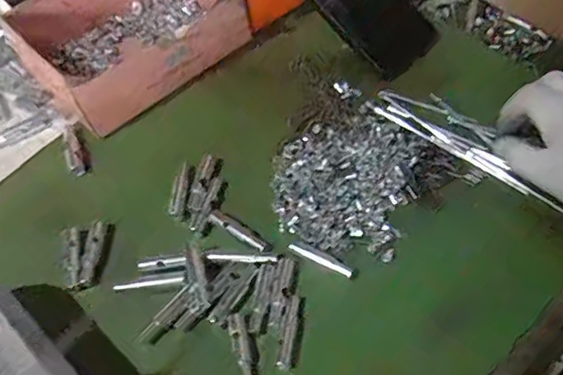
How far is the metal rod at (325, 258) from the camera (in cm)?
37.0
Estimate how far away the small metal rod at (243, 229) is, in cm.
38.4
